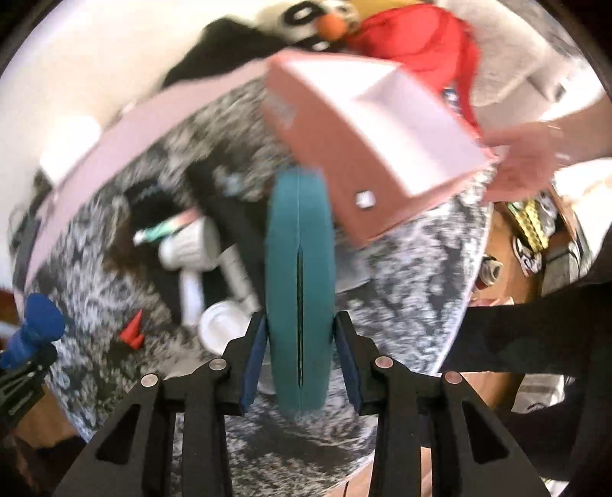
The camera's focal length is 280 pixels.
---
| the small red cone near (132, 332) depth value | 10.5 inches |
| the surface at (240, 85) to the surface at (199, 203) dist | 9.4 inches |
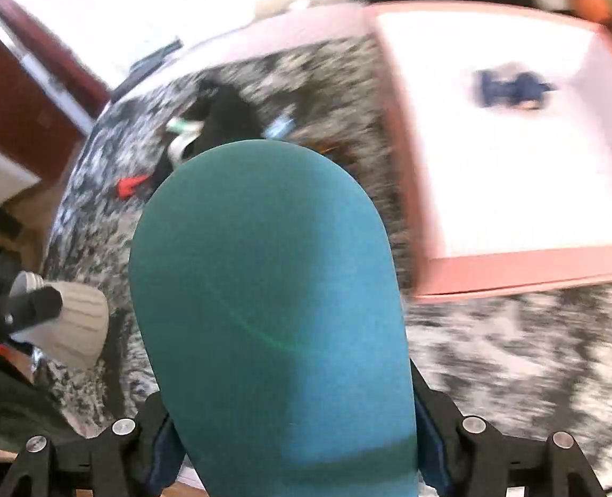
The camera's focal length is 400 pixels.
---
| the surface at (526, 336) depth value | 12.0 inches |
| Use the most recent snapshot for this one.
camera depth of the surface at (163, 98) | 22.7 inches |
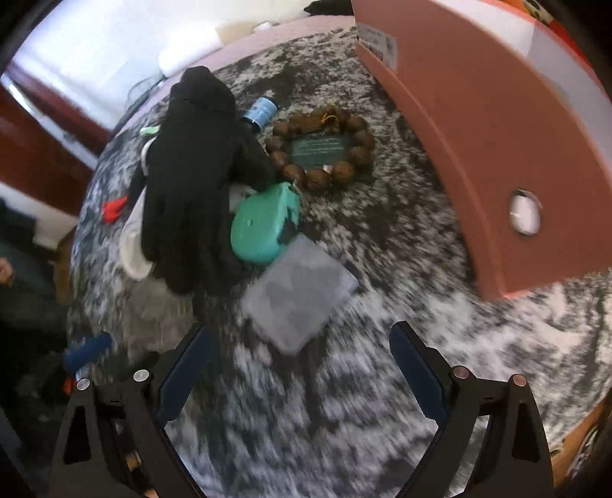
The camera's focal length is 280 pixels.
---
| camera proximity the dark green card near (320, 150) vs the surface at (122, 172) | The dark green card near (320, 150) |
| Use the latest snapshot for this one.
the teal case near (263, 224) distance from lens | 8.5 inches |
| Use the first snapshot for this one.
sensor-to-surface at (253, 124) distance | 14.5 inches |
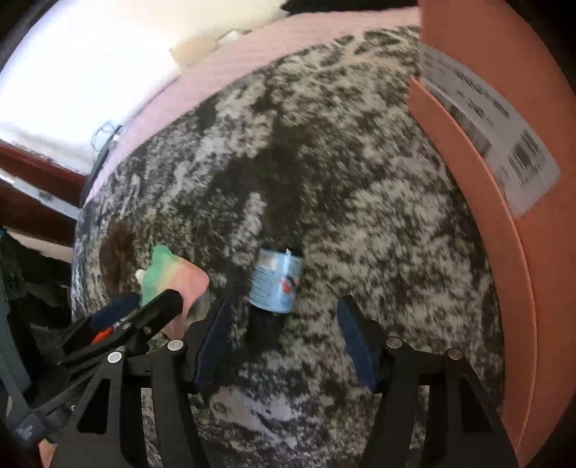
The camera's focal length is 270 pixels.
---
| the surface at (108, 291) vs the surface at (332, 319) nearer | The surface at (332, 319) |
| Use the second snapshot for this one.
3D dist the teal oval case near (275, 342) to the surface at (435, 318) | 11.9 inches |
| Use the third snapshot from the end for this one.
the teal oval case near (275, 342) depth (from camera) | 2.6 inches |
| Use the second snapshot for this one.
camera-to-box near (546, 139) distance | 14.4 inches |
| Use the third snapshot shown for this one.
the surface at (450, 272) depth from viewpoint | 7.4 inches |
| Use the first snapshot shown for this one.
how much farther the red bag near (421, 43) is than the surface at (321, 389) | 14.4 inches |
